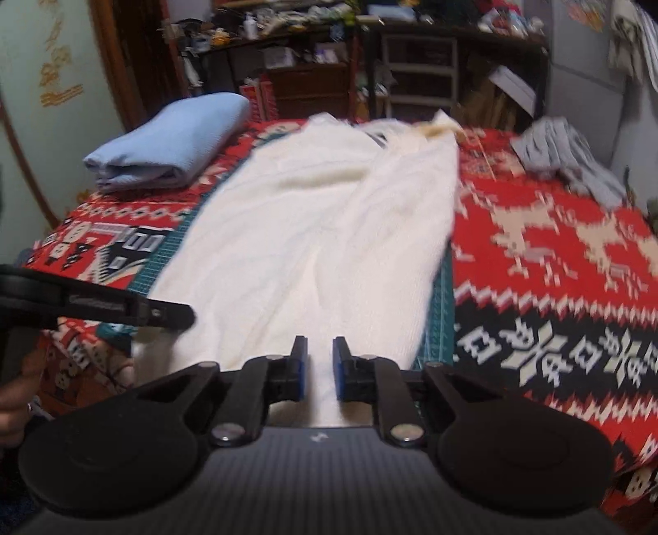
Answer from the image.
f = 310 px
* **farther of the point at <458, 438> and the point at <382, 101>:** point at <382, 101>
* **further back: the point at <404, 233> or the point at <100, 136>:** point at <100, 136>
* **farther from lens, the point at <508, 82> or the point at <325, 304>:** point at <508, 82>
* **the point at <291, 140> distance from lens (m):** 0.439
